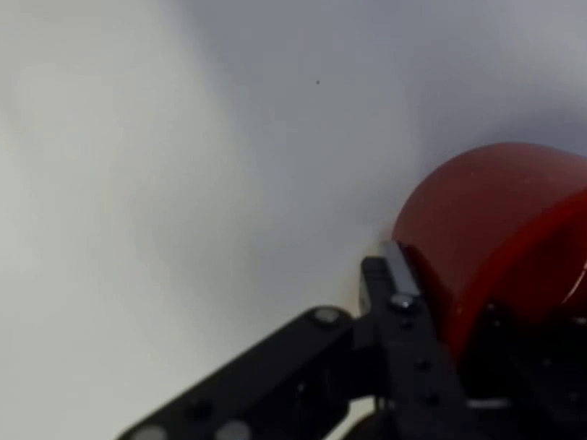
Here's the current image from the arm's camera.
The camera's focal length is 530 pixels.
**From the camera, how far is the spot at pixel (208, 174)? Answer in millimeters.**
Maybe 205 mm.

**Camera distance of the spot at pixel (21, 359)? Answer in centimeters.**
Maybe 23.4 cm.

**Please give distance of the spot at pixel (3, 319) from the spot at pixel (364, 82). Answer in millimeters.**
About 177 mm, straight-line.

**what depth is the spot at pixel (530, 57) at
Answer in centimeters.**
Around 19.3 cm.

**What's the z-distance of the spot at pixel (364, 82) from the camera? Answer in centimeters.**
19.4 cm or so.

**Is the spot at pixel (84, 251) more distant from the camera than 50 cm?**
No

